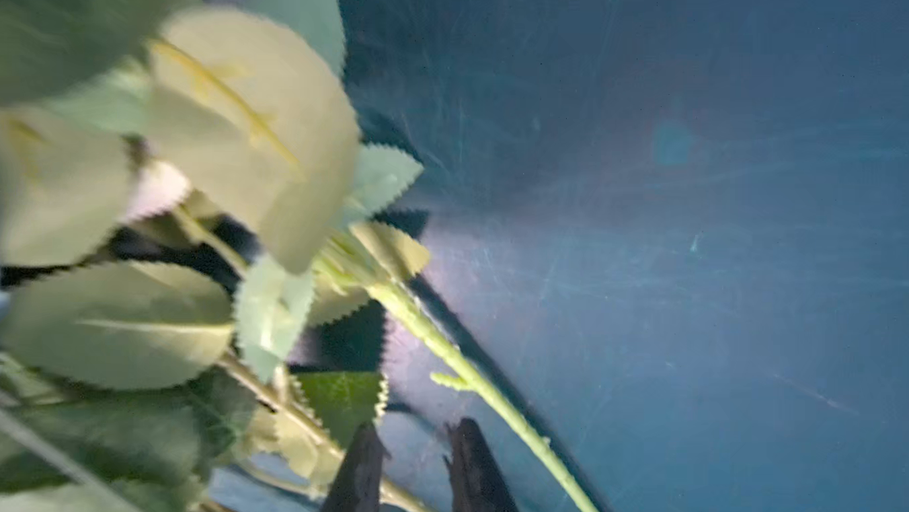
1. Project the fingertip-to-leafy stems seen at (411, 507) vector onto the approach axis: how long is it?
~3.3 centimeters
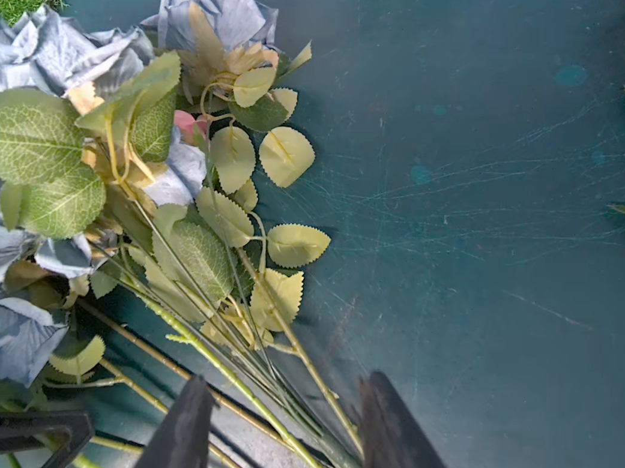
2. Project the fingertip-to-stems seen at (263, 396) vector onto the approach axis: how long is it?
~10.7 centimeters
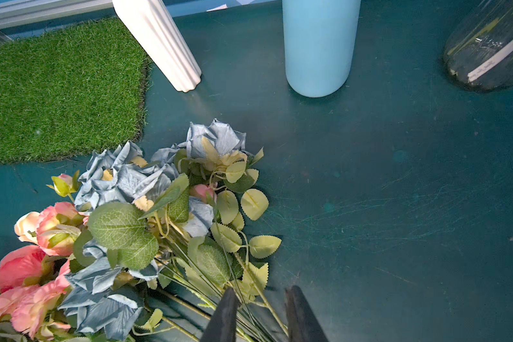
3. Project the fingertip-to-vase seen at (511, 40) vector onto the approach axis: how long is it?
~20.0 centimeters
